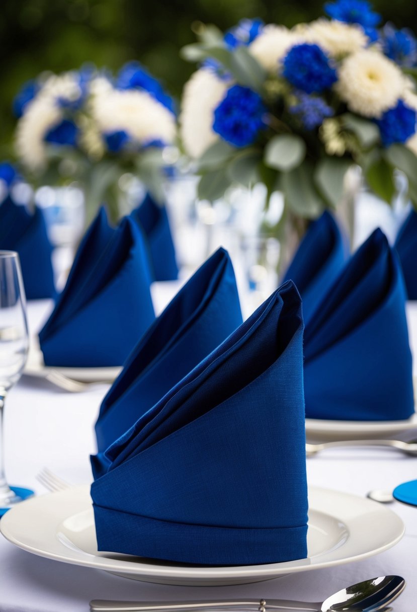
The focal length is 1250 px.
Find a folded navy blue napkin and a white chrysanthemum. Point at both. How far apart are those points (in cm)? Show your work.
Folded navy blue napkin: at (218, 456), depth ≈ 91.1 cm
White chrysanthemum: at (200, 110), depth ≈ 167.9 cm
Offset in the image plane ≈ 37.2 cm
Depth offset = 167.9 - 91.1 = 76.8 cm
Total distance = sqrt(offset in the image plane^2 + depth offset^2) = sqrt(37.2^2 + 76.8^2) = 85.3 cm
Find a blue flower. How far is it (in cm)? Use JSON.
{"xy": [240, 116], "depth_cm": 155.2}
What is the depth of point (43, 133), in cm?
204.1
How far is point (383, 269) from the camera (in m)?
1.169
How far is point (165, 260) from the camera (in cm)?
189.1
